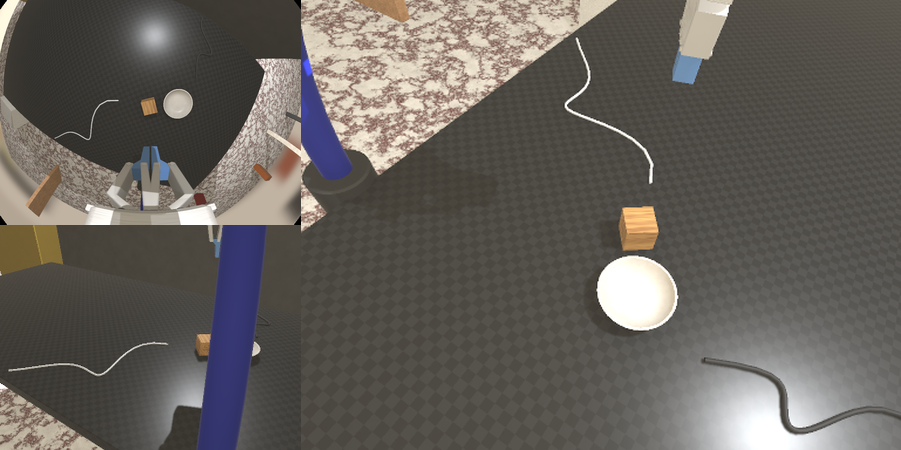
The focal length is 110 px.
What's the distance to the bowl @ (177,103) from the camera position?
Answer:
The depth is 0.390 metres.
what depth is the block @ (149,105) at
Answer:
Looks like 0.351 metres.
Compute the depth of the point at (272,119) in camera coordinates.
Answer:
Somewhere near 1.319 metres.
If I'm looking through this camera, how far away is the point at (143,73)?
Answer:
That's 0.361 metres.
